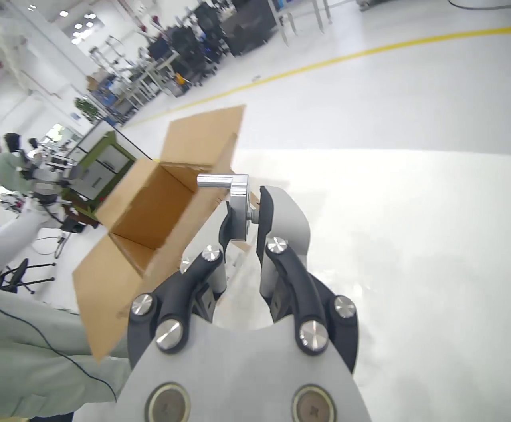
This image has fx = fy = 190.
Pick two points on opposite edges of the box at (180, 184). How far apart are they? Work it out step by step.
Actual size: about 47.6 cm
Opposite edges: (80, 314), (241, 106)
Size in pixels = sqrt((241 - 80)^2 + (314 - 106)^2) = 263 px
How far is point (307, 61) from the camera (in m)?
2.075
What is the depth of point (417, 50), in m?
1.301
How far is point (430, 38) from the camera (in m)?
1.292
